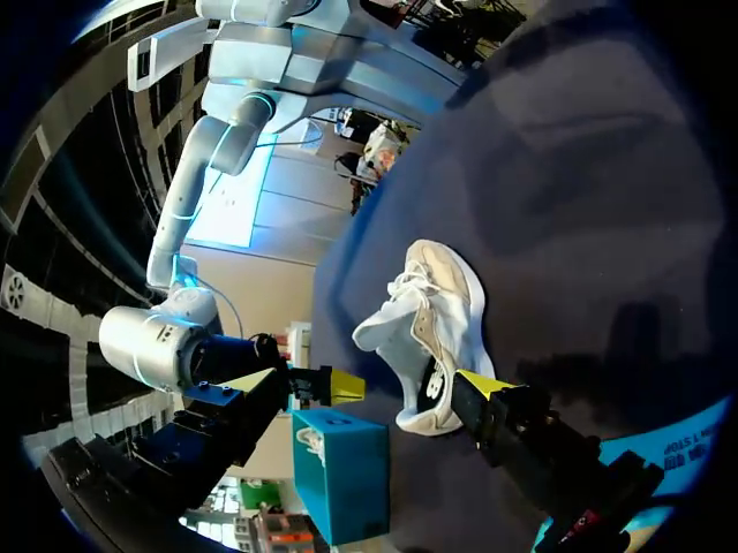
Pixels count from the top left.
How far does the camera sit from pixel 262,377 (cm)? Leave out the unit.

9.0

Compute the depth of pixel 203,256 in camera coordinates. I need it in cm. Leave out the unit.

190.6

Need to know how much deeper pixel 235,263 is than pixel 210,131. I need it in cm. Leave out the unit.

164.2

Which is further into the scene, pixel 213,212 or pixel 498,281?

pixel 213,212

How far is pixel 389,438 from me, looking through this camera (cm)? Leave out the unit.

43.3

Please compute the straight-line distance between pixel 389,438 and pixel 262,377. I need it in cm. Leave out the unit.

45.5

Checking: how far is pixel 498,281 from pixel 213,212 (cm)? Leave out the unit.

212.5

